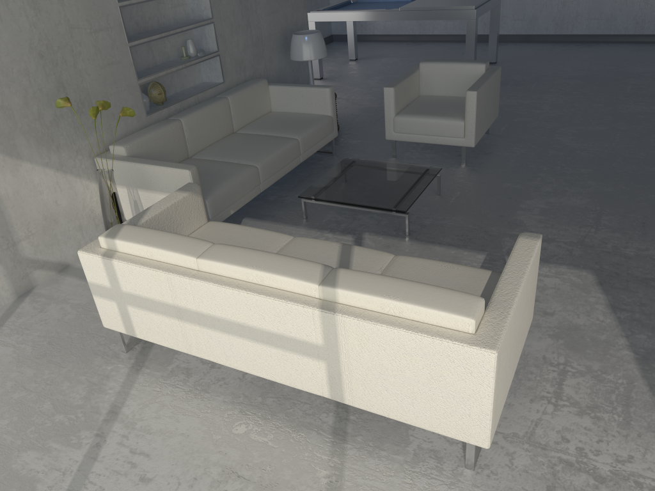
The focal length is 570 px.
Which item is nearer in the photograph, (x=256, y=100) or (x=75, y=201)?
(x=75, y=201)

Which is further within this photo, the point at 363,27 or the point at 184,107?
the point at 363,27

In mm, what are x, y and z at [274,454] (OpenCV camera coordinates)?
(-206, 818, 2214)

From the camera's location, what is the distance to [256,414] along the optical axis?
7.89 ft

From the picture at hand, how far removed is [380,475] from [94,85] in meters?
2.95

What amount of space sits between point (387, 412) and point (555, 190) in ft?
8.37

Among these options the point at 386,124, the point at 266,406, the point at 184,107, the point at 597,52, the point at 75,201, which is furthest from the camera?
the point at 597,52

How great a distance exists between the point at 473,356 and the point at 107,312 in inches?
69.5

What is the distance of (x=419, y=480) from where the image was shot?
6.75 feet

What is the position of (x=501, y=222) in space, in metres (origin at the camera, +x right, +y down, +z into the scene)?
(1.12, -0.15, 3.66)

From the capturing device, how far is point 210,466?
86.3 inches

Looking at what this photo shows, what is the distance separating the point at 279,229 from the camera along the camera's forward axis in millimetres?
3846

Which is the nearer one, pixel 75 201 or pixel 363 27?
pixel 75 201

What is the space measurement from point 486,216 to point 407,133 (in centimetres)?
118

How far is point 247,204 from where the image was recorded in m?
4.25

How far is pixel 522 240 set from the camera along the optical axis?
2310 mm

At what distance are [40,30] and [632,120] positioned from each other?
474cm

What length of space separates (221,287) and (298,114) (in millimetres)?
2904

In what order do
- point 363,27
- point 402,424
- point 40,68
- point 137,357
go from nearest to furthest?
point 402,424, point 137,357, point 40,68, point 363,27

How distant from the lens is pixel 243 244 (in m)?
2.92

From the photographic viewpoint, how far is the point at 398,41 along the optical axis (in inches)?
358

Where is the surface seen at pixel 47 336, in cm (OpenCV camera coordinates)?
(-149, 48, 302)

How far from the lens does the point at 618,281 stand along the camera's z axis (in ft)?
9.84
